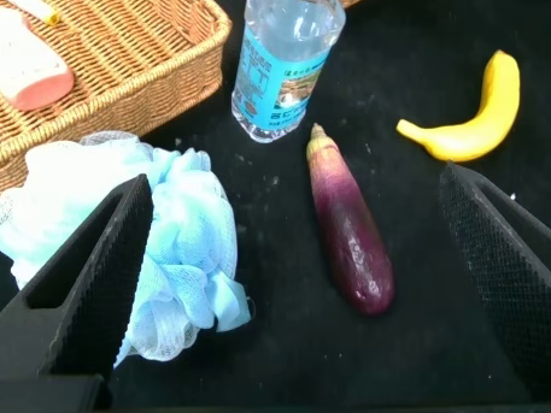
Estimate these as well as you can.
Using the usual image convention with the origin at the top-left corner, which has a smaller row index: the eggplant or the banana? Answer: The banana
To shift the view from the eggplant toward the banana, should the camera pan left or right? Answer: Right
Were the photo reflected across its horizontal midline, where would the banana end up, left or right? Answer: Right
Suppose the wrist-camera picture is spun 180 degrees. Of the banana or the eggplant, which ends up closer to the image's top? Answer: The eggplant
If the eggplant gets towed away from the middle of the image, which side goes first, left or right? Answer: Right
